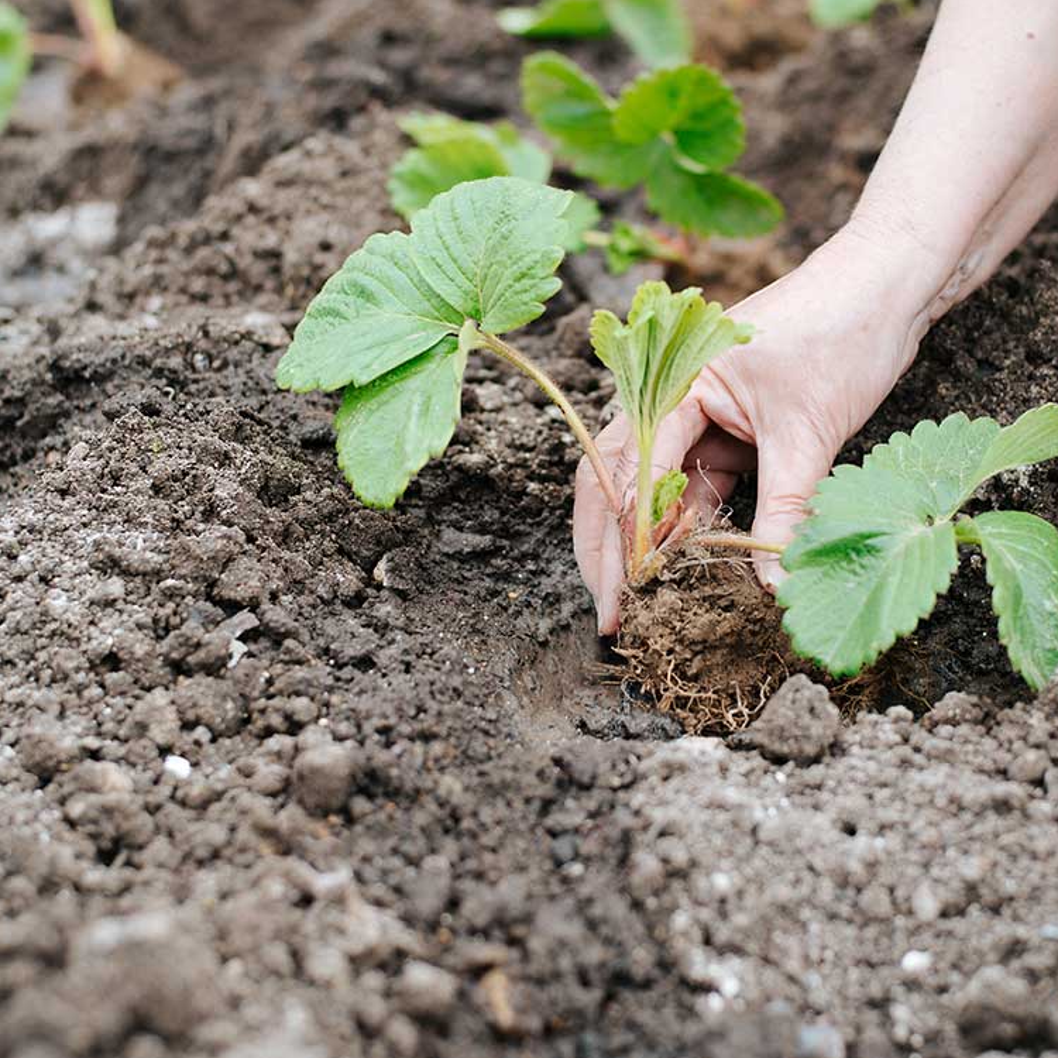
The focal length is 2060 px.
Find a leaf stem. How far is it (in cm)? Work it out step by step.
Pixel: (562, 409)
Edges: (480, 330), (617, 512)
Size in pixels = √((617 - 480)² + (512 - 330)²) = 228 px
Real size ≈ 7.4 cm
Depth = focal length · real size / size in pixels = 2060 · 7.4 / 228 = 66.9 cm
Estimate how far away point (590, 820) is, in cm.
61.1
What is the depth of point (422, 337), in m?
0.660
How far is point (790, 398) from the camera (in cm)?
67.2
